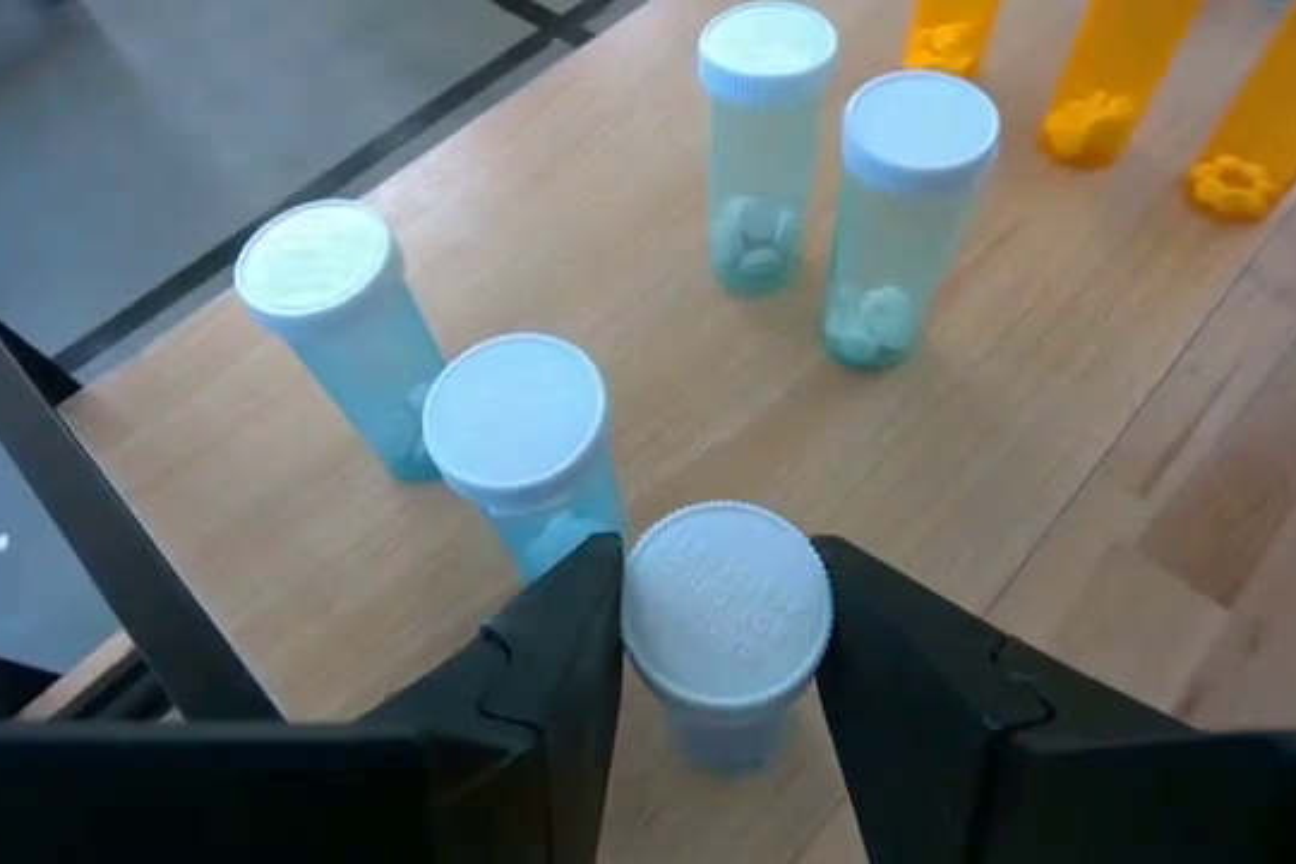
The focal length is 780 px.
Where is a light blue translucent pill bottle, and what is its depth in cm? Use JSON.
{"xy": [922, 118], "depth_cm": 14.1}
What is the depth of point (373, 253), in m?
0.13
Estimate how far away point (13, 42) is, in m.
2.06
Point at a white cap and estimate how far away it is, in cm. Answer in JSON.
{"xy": [766, 44], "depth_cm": 14.8}
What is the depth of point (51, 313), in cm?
155.8
